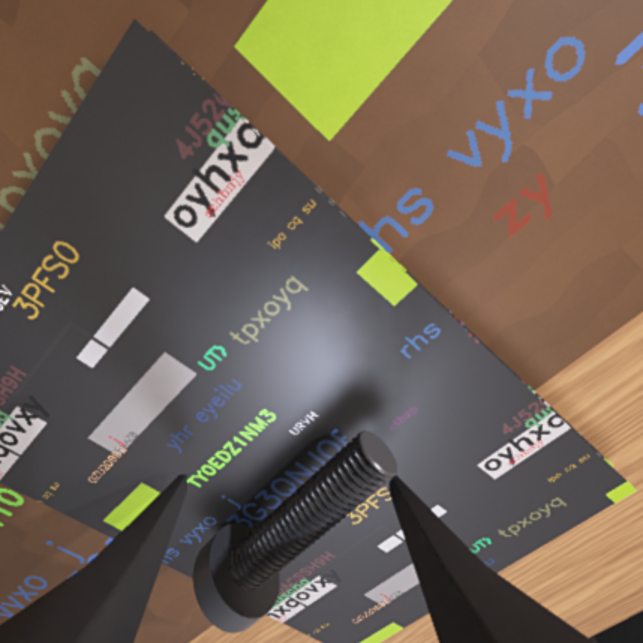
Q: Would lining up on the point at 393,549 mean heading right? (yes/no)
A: Yes.
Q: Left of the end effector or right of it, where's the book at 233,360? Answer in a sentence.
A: To line up with the book at 233,360, the gripper must shift left.
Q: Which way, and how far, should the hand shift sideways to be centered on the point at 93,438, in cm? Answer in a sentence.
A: The left/right displacement of the point at 93,438 relative to the tool tip is 6.7 cm left.
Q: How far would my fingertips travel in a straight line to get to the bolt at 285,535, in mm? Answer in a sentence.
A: The gap from the gripper tips to the bolt at 285,535 is around 16 mm.
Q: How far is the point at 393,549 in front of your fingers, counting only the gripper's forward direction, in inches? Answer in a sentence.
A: The fingertips would draw level with the point at 393,549 after a forward move of 1.1 in.
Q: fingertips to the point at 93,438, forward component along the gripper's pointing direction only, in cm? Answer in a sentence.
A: The approach depth from the fingertips to the point at 93,438 is about 0.8 cm.
